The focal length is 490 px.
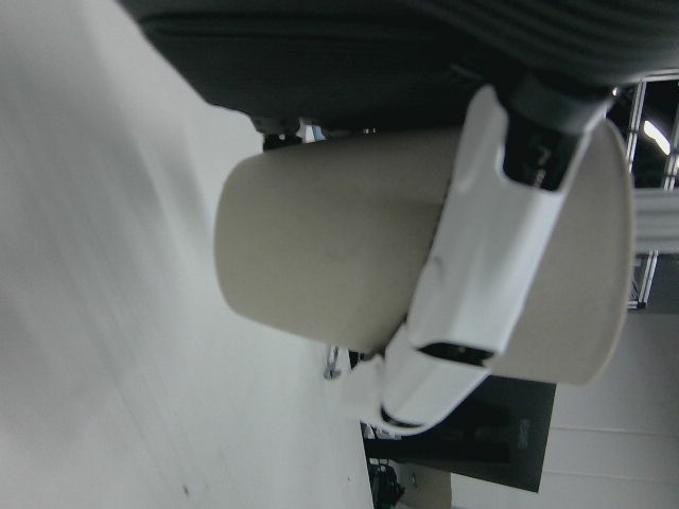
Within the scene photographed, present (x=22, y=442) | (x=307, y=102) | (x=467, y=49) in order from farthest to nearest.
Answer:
(x=22, y=442)
(x=307, y=102)
(x=467, y=49)

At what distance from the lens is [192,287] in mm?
318

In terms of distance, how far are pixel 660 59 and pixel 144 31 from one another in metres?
0.074

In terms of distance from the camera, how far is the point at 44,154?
0.675ft

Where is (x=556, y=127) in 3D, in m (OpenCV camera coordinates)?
(0.031, -0.018, 0.072)

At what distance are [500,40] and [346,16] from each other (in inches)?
0.91

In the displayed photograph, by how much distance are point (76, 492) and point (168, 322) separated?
0.099 meters

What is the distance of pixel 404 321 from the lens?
112mm

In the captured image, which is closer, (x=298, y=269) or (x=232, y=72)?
(x=232, y=72)

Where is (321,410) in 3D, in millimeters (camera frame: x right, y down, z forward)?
(-24, 199, 614)

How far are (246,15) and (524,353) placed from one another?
0.086 meters

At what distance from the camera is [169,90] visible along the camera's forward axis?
29.1cm

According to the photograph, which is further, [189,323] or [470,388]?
[189,323]

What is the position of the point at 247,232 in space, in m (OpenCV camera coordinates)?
(-0.024, -0.005, 0.123)

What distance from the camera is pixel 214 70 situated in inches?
3.46

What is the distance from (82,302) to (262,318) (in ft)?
0.450

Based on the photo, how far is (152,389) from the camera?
0.274 meters

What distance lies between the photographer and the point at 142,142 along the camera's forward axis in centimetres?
26.8

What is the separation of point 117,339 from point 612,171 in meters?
0.232

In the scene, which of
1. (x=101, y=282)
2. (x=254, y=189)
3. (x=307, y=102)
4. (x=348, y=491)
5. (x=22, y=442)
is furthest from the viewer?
(x=348, y=491)

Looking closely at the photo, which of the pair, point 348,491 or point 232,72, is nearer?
point 232,72

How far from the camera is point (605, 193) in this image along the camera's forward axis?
9.8 centimetres

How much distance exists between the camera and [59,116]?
8.41 inches
